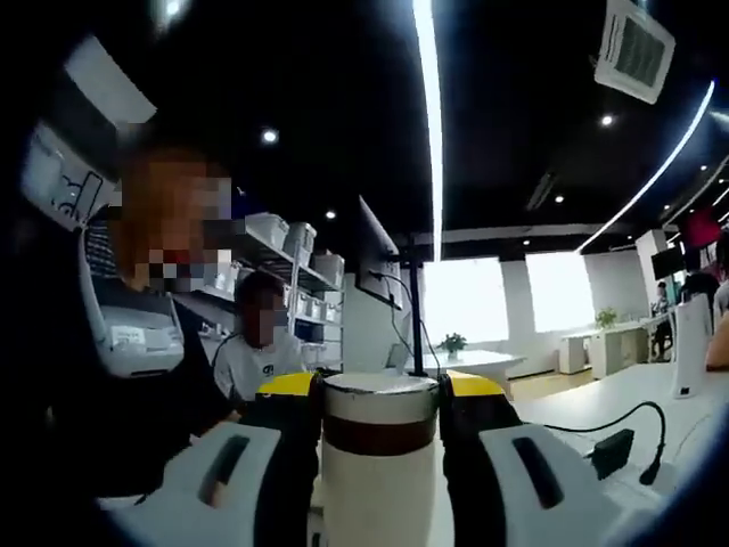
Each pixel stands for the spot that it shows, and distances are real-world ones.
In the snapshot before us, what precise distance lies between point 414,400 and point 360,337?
4.805 meters

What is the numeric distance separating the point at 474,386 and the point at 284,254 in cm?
238.8

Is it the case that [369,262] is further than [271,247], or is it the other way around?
[271,247]

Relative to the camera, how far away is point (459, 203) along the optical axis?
3470 millimetres

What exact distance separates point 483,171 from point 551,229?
2420 millimetres

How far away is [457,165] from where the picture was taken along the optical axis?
8.900 feet

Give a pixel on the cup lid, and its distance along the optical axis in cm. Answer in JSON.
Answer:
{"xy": [381, 414], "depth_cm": 8.1}

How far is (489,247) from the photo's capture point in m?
4.737

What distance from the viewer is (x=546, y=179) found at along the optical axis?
2.652 meters

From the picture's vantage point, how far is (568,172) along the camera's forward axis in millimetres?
2398

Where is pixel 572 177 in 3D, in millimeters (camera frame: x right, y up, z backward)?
(2814, 1274, -2464)

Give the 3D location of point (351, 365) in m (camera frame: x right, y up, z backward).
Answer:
(-0.538, -1.999, -4.483)

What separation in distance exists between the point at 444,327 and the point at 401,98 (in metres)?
3.922

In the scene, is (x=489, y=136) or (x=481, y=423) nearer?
(x=481, y=423)

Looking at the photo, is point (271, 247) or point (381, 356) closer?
point (271, 247)

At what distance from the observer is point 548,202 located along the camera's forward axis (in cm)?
314.4

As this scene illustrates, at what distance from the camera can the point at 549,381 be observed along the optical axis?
2.901m

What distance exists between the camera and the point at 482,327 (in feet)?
13.967
